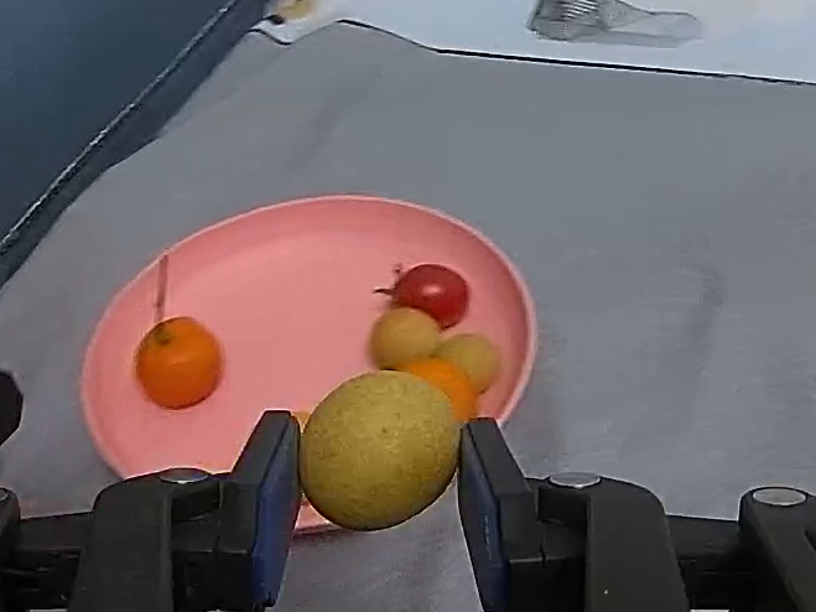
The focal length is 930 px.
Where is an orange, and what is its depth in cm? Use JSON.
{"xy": [180, 361], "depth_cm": 39.5}
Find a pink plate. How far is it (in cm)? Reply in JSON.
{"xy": [282, 281], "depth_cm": 45.6}
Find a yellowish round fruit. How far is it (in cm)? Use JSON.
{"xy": [379, 444], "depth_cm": 12.9}
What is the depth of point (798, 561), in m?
0.076
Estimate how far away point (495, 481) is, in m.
0.114
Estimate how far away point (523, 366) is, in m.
0.370
